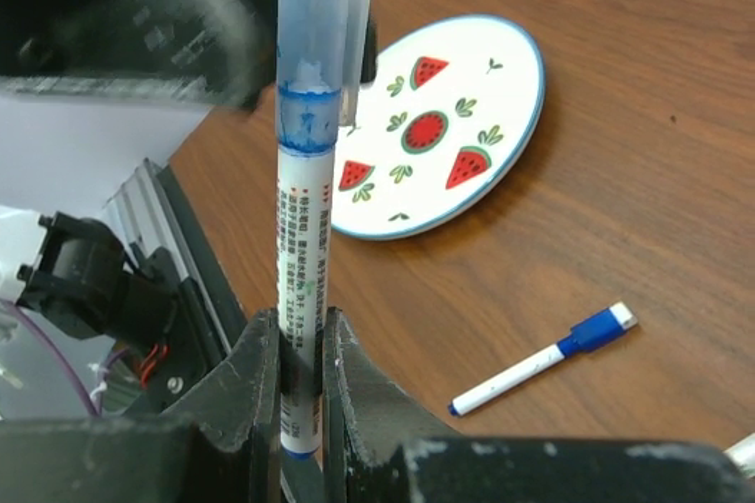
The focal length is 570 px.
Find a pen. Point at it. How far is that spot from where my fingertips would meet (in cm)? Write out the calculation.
Where the fingertips would meet: at (302, 323), depth ≈ 14.9 cm
Pen: at (609, 324), depth ≈ 28.9 cm
Ahead = object depth - fingertip depth = 28.9 - 14.9 = 14.0 cm
Right of the fingertips ≈ 15.7 cm
Down from the fingertips ≈ 1.8 cm
Distance = √(ahead² + right² + down²) = √(14.0² + 15.7² + 1.8²) = 21.1 cm
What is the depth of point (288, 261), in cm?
11.6
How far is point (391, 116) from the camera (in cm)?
47.7
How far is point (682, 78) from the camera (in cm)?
33.7
